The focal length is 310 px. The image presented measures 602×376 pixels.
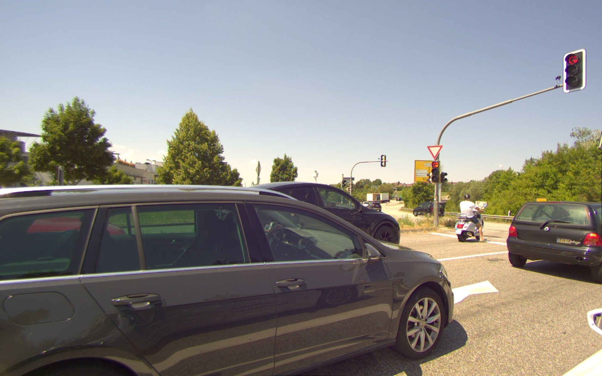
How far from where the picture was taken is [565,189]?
36.4 meters

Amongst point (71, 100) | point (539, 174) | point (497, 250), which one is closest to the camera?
point (497, 250)

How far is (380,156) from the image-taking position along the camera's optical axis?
1494 inches

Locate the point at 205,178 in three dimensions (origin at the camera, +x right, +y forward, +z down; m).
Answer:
(-8.42, 26.69, -0.95)

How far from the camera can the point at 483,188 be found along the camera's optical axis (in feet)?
236

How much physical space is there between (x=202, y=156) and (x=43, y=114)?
11.2 meters

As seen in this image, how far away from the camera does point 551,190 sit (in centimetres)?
3857

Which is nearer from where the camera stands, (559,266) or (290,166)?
(559,266)

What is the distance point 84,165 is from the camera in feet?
81.2

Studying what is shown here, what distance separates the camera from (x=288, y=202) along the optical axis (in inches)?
93.0

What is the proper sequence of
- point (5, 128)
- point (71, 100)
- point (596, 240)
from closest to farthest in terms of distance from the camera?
point (596, 240), point (71, 100), point (5, 128)

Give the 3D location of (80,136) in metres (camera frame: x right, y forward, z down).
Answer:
(-16.74, 23.15, -3.86)

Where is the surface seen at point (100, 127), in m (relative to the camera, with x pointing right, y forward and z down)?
(-15.73, 23.94, -4.71)

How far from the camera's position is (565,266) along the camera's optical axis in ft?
21.4

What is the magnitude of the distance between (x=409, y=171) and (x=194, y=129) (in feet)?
123

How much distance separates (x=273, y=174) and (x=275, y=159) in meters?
2.68

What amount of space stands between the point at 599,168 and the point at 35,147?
2009 inches

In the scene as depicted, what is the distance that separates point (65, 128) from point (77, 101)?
2832mm

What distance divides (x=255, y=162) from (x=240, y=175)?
29.0 meters

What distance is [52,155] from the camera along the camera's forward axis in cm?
2200

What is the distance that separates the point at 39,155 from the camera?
860 inches

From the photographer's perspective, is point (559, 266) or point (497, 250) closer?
point (559, 266)
